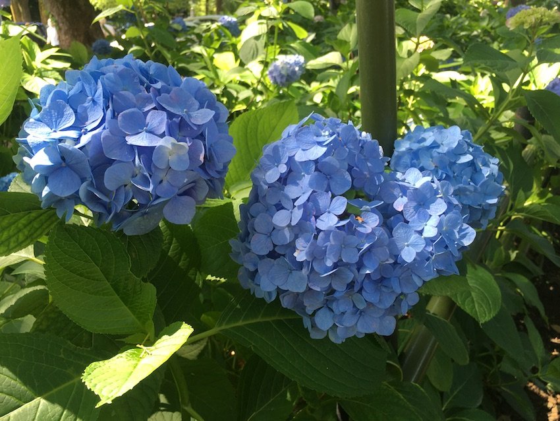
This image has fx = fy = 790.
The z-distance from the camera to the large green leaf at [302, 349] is 641 mm.
